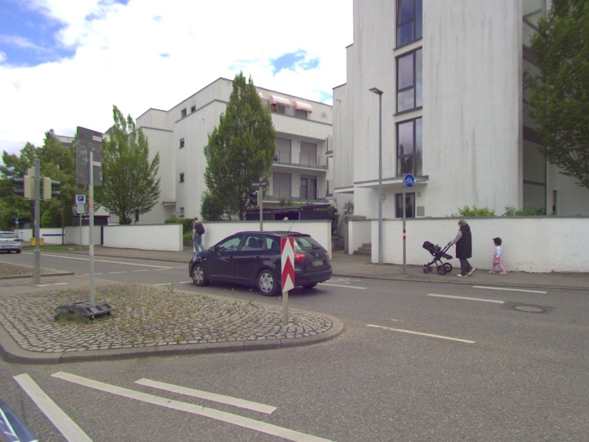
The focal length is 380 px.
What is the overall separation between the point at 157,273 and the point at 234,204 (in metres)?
8.71

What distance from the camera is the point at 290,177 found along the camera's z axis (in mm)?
32796

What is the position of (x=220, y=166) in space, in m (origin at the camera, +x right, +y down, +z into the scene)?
(-4.21, -2.99, 22.02)

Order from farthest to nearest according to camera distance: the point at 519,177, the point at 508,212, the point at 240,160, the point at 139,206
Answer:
the point at 139,206
the point at 240,160
the point at 519,177
the point at 508,212

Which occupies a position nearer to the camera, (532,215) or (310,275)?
(310,275)

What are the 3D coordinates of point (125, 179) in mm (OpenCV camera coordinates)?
(-12633, -3024, 29162)

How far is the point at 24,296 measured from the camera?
8.04 m

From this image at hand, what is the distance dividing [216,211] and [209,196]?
2.58 metres

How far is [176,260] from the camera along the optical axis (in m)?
18.3

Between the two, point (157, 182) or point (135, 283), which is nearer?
point (135, 283)

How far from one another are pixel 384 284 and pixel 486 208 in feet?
19.1

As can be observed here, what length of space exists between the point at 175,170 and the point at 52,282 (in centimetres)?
2661

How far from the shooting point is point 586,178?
14.4 meters

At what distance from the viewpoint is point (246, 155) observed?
68.9 ft

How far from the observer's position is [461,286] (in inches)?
384

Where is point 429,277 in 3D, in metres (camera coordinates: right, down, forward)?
(3.82, 1.55, 10.85)

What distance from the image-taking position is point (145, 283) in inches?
431

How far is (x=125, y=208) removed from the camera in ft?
95.5

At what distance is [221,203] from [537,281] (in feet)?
57.2

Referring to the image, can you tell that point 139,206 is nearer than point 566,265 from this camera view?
No

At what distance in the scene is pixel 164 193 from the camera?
36.7 meters

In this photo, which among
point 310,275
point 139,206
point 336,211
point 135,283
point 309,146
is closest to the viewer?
point 310,275

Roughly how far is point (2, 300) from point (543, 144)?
17.6 m
